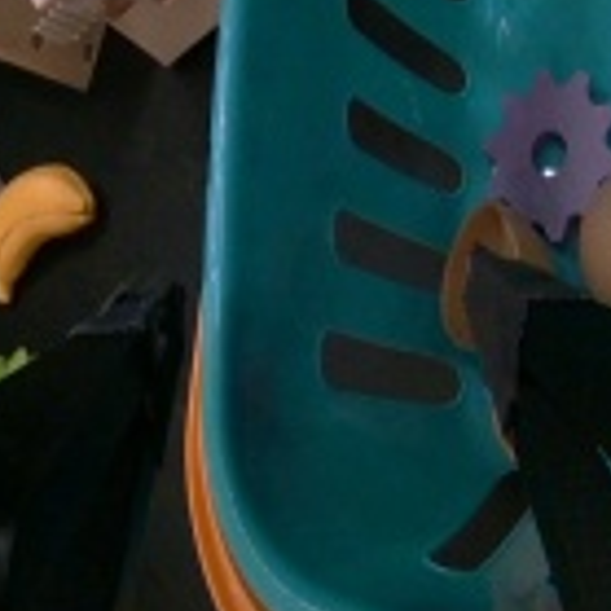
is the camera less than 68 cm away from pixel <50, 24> yep
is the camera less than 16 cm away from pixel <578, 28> nope
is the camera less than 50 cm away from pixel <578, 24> yep
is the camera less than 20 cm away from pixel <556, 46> nope
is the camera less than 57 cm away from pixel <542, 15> yep
